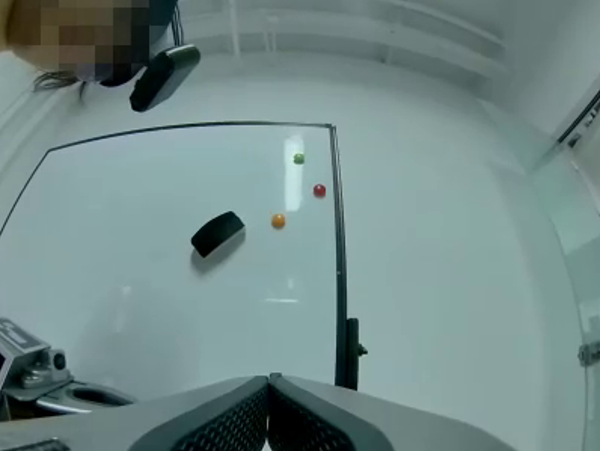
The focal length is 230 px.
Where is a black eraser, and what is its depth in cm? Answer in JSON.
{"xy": [219, 234], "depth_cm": 43.2}
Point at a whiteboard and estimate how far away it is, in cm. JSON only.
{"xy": [137, 300], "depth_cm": 42.3}
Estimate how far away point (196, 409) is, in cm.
7.0
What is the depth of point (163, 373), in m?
0.369
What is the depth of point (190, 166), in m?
0.555
